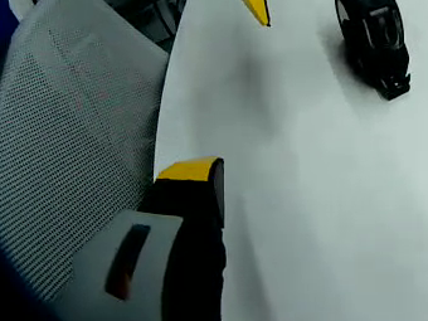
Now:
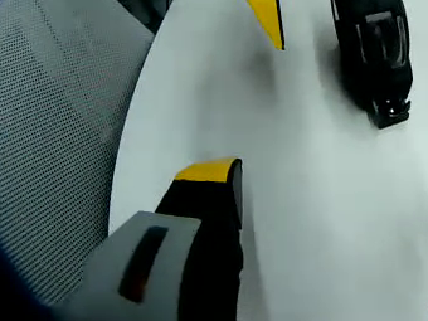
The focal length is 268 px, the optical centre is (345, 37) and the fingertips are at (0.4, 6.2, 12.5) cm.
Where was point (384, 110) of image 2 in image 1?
[391, 84]
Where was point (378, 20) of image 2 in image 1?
[379, 14]
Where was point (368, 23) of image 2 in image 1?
[372, 16]
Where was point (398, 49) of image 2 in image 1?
[396, 35]
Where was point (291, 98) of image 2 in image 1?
[306, 90]
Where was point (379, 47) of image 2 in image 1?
[383, 34]
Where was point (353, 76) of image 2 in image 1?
[362, 61]
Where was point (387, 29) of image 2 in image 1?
[387, 20]
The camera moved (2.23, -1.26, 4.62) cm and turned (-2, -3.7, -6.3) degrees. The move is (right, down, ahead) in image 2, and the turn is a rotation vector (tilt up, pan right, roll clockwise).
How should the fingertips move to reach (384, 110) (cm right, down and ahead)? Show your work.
In image 1: (391, 84)
Lens distortion: small
Without the rotation = (391, 84) rotated by (2, 3.7, 6.3) degrees = (404, 81)
Parallax in y = 81 − 110 = -29 px
Pixels from centre = 81 − 37 = 44 px
Depth = (focal length × move down − pixels from centre × move ahead) ÷ parallax = (268 × (-1.26) − 44 × 4.62) ÷ (-29) = (-337.68 − 203.28) ÷ (-29) = -540.96 ÷ (-29) = 18.7 cm
Right of the camera ≈ 2.9 cm
Down from the camera ≈ 5.3 cm
Offset = (right, down, depth) − fingertips = (2.9, 5.3, 18.7) − (0.4, 6.2, 12.5) = (2.5, -0.9, 6.2) cm
Between the fingers? no
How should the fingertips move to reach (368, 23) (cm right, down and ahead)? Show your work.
In image 1: (372, 16)
Lens distortion: small
Without the rotation = (372, 16) rotated by (2, 3.7, 6.3) degrees = (392, 10)
Parallax in x = 392 − 368 = 24 px
Pixels from centre = 392 − 345 = 47 px
Depth = (focal length × move right − pixels from centre × move ahead) ÷ parallax = (268 × 2.23 − 47 × 4.62) ÷ 24 = (597.64 − 217.14) ÷ 24 = 380.5 ÷ 24 = 15.9 cm
Right of the camera = (x − centre x) × depth ÷ focal length = (368 − 345) × 15.9 ÷ 268 = 1.4 cm
Down from the camera = (y − centre y) × depth ÷ focal length = (23 − 37) × 15.9 ÷ 268 = -0.8 cm
Offset = (right, down, depth) − fingertips = (1.4, -0.8, 15.9) − (0.4, 6.2, 12.5) = (1.0, -7.0, 3.4) cm
Between the fingers? no
